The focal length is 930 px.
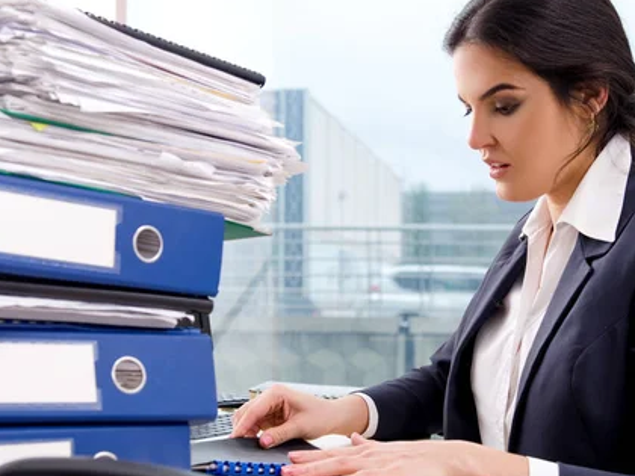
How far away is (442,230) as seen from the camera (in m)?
2.94

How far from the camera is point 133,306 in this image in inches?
29.4

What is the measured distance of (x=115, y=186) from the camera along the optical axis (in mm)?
758

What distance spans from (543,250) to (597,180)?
8.4 inches

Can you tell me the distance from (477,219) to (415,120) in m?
0.37

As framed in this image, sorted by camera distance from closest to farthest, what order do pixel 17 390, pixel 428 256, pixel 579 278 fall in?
1. pixel 17 390
2. pixel 579 278
3. pixel 428 256

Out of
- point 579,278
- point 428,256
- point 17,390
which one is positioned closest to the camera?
point 17,390

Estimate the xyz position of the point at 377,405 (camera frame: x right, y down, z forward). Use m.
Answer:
(0.09, 0.25, 1.39)

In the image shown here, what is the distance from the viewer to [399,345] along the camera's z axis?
300cm

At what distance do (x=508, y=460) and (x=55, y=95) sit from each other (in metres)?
0.62

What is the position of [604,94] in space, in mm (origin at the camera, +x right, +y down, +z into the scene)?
(424, -213, 1376)

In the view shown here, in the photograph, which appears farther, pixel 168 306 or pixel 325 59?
pixel 325 59

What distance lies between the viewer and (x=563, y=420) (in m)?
1.19

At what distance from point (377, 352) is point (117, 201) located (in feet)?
7.71

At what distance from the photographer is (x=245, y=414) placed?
3.91ft

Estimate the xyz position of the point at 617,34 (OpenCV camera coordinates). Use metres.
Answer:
(0.44, -0.30, 1.38)

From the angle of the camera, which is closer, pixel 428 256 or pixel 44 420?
pixel 44 420

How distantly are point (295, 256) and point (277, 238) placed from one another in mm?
85

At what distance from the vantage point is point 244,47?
310cm

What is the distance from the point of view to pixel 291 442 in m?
1.19

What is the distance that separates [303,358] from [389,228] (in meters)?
0.51

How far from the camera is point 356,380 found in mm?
3013

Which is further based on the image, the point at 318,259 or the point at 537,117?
the point at 318,259
